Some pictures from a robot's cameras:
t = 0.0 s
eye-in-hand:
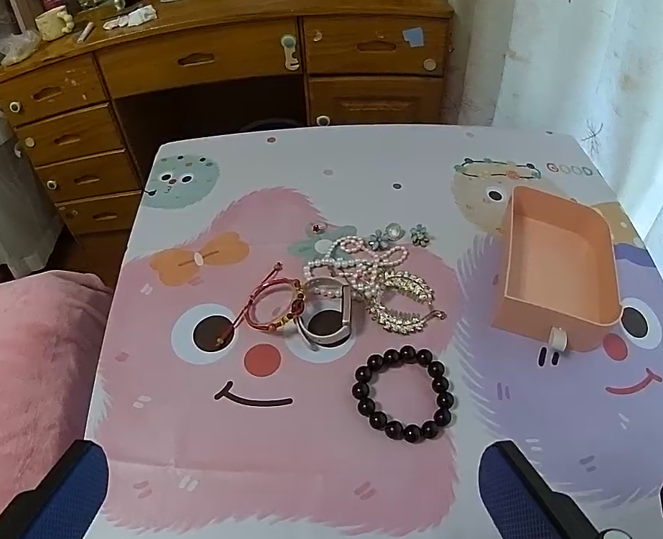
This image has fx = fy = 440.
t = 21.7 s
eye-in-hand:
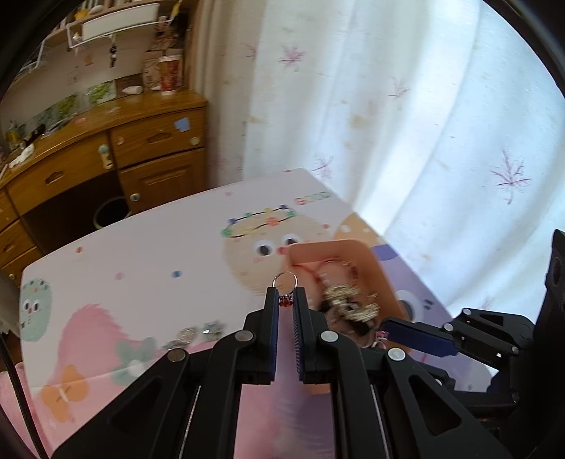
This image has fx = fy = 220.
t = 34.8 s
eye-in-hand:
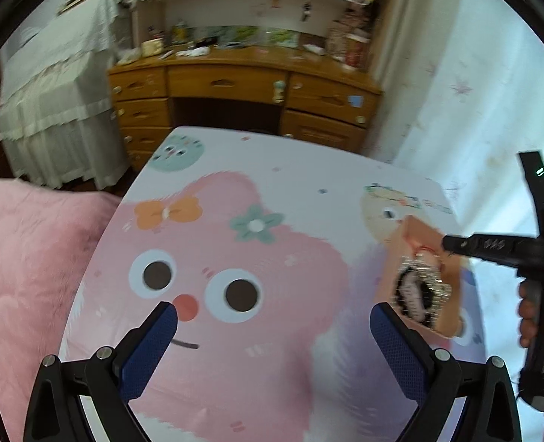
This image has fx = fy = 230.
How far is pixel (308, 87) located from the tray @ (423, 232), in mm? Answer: Close to 669 millimeters.
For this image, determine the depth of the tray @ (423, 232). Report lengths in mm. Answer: 327 millimeters from the camera.
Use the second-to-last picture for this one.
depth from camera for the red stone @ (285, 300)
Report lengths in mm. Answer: It's 130 millimeters away.
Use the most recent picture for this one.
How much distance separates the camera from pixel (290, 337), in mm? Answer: Depth: 239 millimeters.
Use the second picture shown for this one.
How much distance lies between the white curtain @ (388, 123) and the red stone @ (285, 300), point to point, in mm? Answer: The distance is about 344 millimeters.
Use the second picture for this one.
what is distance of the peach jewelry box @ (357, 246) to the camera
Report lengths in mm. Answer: The depth is 299 millimeters.
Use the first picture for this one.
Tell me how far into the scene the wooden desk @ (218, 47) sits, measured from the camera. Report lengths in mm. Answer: The depth is 915 millimeters.
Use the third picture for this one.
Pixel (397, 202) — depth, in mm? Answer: Depth: 405 millimeters.
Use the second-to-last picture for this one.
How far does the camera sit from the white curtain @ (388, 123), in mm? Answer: Depth: 302 millimeters.
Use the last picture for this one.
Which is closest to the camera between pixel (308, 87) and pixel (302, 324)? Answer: Pixel (302, 324), by the look of it.
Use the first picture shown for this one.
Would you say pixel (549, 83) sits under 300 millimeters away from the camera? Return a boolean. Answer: false
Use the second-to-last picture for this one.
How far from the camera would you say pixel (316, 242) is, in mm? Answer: Pixel (316, 242) sits about 280 millimeters away.
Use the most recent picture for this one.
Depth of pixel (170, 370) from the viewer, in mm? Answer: Roughly 197 millimeters from the viewpoint.
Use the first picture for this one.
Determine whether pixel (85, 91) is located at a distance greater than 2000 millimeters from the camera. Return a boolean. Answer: false
